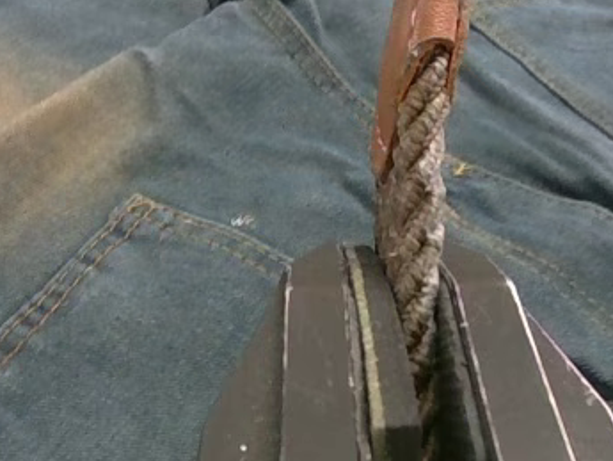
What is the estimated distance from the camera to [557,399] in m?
0.062

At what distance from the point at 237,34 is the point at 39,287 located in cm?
14.1

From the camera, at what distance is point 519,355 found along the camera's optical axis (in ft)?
0.213

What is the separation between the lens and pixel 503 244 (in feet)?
0.777

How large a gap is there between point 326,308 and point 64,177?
205 millimetres

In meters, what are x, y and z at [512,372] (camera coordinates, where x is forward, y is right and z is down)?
(0.063, 0.019, 0.013)

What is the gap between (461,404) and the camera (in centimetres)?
6.2

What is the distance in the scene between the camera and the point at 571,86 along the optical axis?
0.316 meters

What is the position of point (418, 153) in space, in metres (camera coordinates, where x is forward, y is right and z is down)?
(0.075, 0.012, -0.008)

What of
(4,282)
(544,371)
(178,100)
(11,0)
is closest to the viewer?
(544,371)

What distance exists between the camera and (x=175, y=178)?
261mm

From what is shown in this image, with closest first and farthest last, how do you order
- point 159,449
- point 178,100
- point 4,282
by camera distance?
point 159,449, point 4,282, point 178,100

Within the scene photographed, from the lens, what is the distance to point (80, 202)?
0.811 ft

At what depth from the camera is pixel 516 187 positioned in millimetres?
260

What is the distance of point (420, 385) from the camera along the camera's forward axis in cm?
6.9

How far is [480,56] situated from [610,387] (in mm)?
176

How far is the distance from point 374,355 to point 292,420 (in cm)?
1.1

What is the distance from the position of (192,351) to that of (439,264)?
0.147 m

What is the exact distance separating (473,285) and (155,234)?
18.3 cm

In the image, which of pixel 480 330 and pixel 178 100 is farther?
pixel 178 100

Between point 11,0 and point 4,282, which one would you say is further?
point 11,0

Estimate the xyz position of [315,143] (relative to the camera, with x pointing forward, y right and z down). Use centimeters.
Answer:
(27.8, 0.3, -3.4)
